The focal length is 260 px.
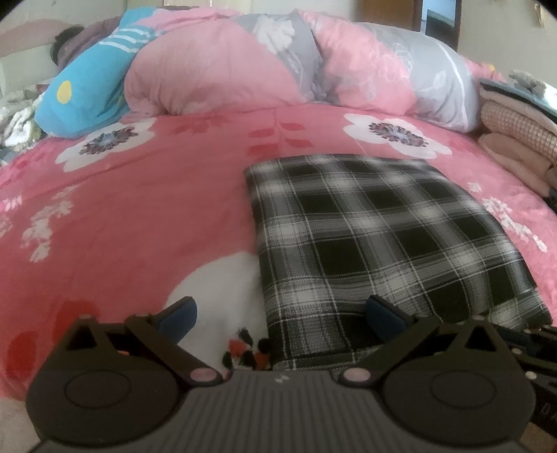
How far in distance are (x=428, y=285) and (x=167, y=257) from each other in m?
0.20

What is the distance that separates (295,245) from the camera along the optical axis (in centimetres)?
18.3

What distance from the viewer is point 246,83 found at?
1.570 ft

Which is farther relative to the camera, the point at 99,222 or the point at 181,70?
the point at 181,70

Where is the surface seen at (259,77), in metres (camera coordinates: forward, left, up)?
(0.482, 0.044, 0.344)

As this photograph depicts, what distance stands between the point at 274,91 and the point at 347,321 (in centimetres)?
53.3

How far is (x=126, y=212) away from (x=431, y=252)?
0.951 ft

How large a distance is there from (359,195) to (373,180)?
0.04 metres

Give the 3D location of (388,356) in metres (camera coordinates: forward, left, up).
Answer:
(0.069, -0.033, -0.036)

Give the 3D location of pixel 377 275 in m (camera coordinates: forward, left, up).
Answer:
(0.161, -0.063, -0.023)

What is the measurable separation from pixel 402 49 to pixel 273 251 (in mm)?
620

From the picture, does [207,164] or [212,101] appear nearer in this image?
[207,164]

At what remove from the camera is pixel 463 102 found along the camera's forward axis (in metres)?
0.51

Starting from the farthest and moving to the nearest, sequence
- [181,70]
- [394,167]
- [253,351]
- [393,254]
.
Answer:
1. [181,70]
2. [394,167]
3. [393,254]
4. [253,351]

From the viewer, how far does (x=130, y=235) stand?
218 millimetres

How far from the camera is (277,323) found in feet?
0.46

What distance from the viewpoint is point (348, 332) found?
5.19 inches

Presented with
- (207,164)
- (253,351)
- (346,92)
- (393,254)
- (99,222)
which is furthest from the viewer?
(346,92)

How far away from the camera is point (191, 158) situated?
1.154 feet

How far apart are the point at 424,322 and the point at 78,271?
25.1cm

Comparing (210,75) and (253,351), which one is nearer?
(253,351)

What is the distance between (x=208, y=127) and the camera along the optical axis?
465 millimetres

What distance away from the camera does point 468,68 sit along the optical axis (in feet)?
1.51
